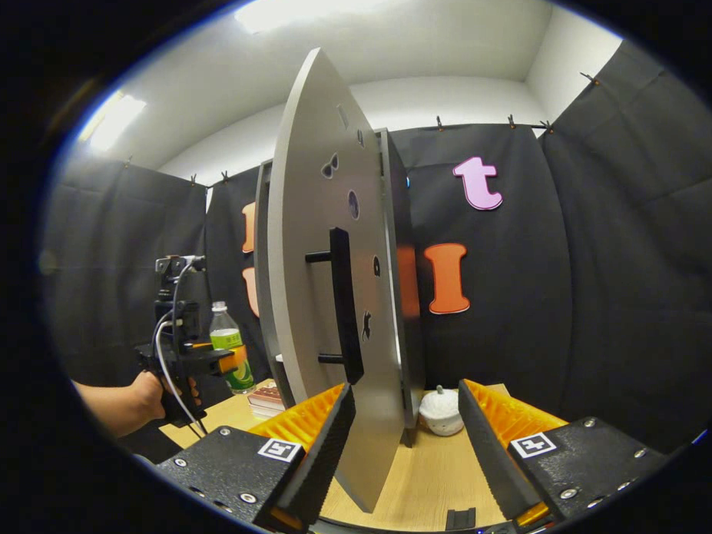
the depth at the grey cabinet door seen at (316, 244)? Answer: 10.0 inches
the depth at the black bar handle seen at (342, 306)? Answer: 8.5 inches
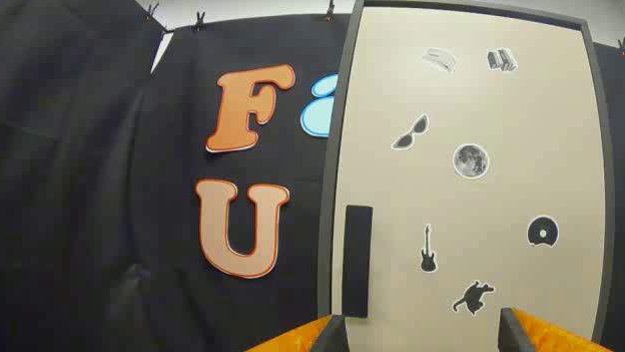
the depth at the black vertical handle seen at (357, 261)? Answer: 12.8 inches
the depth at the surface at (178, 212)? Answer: 37.9 inches
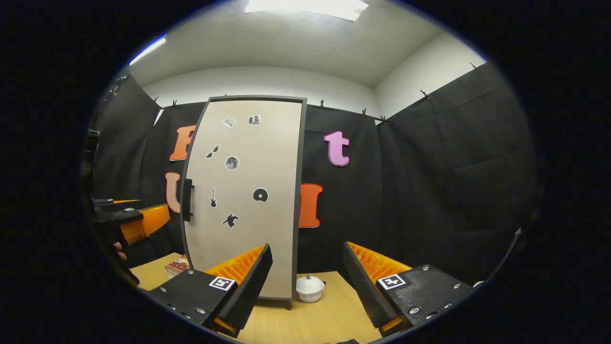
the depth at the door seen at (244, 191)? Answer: 17.0 inches
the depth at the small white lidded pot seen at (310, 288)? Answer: 19.6 inches
